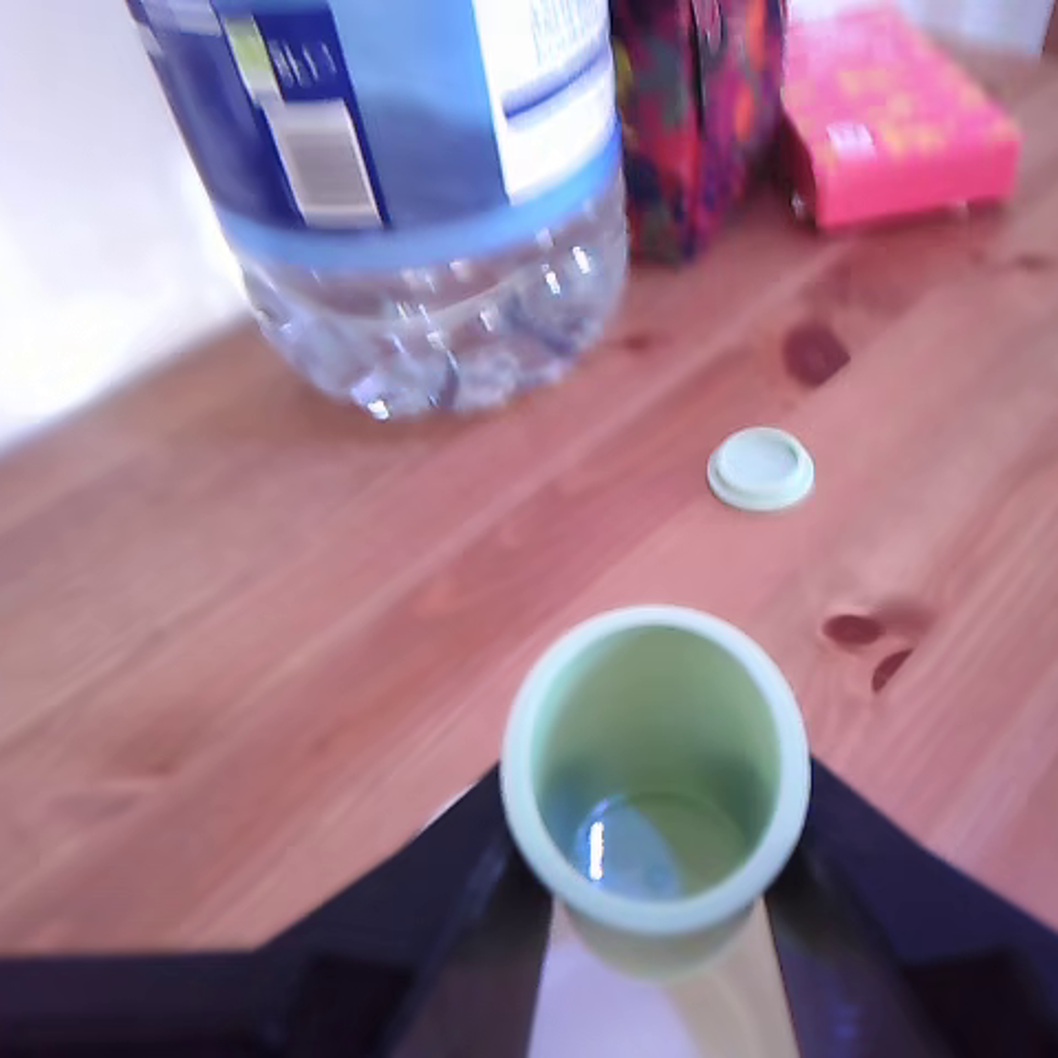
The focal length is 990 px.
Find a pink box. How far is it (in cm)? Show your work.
Pixel: (895, 133)
Edges: (785, 128), (985, 95)
Size in the image = sqrt((985 - 785)**2 + (128 - 95)**2) = 203 px
Real size ~ 9.4 cm
Distance from the camera = focal length * real size / size in the image = 990 * 9.4 / 203 = 45.8 cm
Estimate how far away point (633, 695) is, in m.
0.113
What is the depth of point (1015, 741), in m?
0.274
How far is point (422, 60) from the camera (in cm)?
28.9
